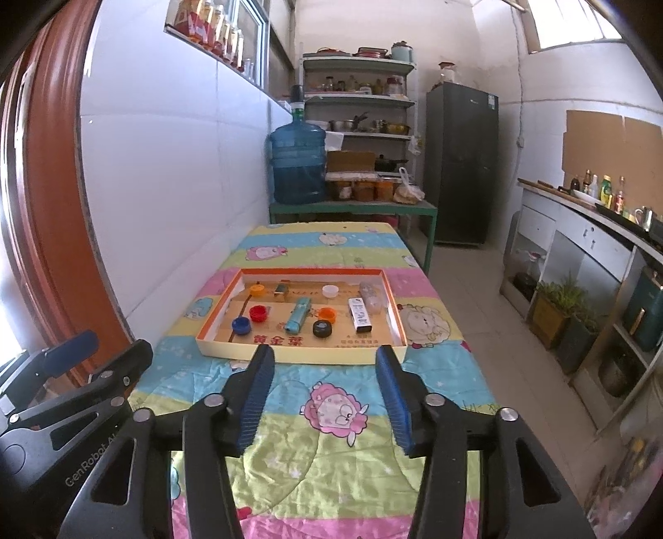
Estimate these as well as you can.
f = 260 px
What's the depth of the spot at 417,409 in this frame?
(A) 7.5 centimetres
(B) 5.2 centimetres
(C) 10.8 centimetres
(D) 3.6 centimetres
(A) 7.5 centimetres
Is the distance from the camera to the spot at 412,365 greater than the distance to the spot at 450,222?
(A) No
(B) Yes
(A) No
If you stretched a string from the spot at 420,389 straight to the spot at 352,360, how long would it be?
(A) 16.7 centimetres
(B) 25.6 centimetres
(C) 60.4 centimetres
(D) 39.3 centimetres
(B) 25.6 centimetres
